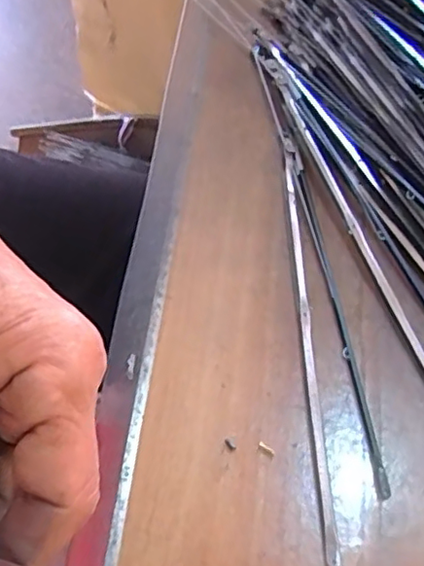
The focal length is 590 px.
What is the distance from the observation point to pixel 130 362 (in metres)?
0.227

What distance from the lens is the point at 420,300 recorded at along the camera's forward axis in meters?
0.237

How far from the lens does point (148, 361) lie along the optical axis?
23.0cm

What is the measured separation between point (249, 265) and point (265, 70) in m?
0.108

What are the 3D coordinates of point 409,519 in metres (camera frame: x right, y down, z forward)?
(0.068, 0.082, 0.194)

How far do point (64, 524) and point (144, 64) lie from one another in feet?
3.042

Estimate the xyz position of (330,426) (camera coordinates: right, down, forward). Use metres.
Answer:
(0.044, 0.053, 0.212)

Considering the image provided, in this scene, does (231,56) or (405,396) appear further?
(231,56)

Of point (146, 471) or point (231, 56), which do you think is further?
point (231, 56)

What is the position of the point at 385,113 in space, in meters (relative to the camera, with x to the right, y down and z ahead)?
(0.083, -0.080, 0.284)

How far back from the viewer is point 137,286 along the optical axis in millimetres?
247

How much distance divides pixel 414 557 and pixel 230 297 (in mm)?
118

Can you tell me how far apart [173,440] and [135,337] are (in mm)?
44

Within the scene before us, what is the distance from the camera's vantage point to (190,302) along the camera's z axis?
243 mm

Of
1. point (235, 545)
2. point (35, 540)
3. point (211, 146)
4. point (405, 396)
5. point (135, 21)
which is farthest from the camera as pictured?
point (135, 21)

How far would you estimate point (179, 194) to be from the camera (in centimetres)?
27.2

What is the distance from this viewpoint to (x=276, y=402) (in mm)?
219

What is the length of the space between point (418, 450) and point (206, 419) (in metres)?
0.079

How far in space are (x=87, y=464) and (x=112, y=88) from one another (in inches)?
39.59

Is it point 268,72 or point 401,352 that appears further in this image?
point 268,72

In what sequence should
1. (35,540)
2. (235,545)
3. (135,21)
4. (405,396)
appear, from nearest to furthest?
(35,540) < (235,545) < (405,396) < (135,21)

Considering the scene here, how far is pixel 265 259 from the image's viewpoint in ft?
0.829

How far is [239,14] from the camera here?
327mm
